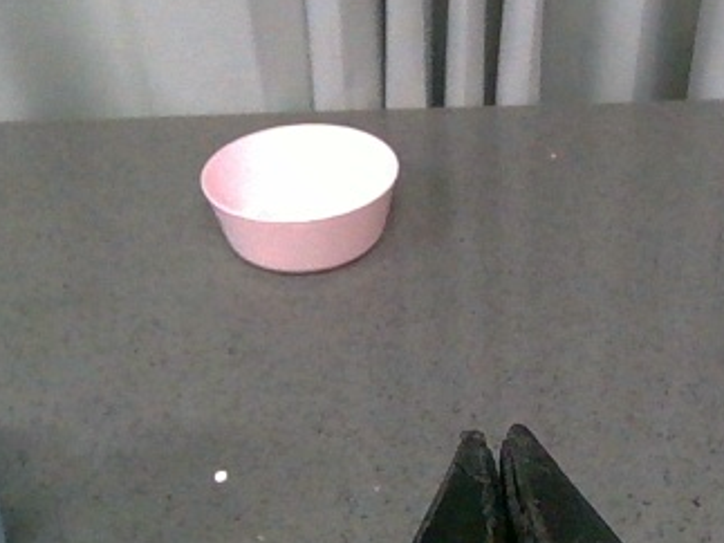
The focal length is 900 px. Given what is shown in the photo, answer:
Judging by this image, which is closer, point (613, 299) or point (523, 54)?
point (613, 299)

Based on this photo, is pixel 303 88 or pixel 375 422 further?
pixel 303 88

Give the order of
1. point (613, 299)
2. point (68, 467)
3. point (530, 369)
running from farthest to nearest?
point (613, 299)
point (530, 369)
point (68, 467)

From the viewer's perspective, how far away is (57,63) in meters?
0.713

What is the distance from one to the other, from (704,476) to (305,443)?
0.588 ft

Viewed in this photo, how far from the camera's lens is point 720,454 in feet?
1.290

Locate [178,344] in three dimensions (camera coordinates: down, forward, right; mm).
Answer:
(38, 482, -97)

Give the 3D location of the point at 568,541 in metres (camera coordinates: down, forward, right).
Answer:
(0.024, 0.078, 0.018)

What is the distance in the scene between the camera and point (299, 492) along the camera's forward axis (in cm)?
39.2

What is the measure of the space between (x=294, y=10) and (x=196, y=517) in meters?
0.412

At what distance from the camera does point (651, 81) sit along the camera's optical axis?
2.334 ft

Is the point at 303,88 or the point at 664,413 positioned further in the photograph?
the point at 303,88

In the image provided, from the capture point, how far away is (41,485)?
406 mm

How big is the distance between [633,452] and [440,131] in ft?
1.120

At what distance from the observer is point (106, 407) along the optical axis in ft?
1.462

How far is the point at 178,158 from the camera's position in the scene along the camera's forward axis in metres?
0.659

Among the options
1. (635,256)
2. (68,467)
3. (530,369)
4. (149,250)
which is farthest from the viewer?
(149,250)

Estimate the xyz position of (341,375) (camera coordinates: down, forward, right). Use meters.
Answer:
(0.052, 0.453, -0.010)

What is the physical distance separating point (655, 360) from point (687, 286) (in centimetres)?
7.2

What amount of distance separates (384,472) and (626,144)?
359 mm

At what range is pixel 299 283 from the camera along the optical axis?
520mm

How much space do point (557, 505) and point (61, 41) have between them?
69.7 cm

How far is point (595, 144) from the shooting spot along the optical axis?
64.8cm
